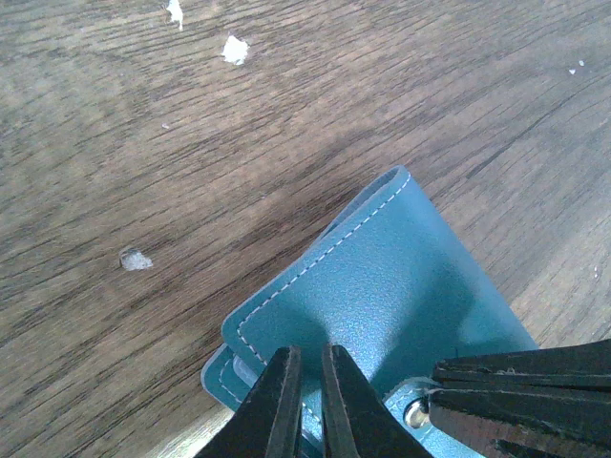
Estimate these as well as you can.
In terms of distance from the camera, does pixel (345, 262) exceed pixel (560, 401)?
Yes
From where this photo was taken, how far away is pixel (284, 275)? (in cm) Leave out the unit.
9.5
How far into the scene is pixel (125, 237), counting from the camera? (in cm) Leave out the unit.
9.3
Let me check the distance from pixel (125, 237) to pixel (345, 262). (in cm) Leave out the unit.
5.6
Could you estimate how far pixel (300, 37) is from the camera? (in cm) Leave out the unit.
11.2
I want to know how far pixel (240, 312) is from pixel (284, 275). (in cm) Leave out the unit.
1.4
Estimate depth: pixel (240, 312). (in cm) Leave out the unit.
9.3
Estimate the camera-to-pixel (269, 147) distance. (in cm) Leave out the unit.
10.8
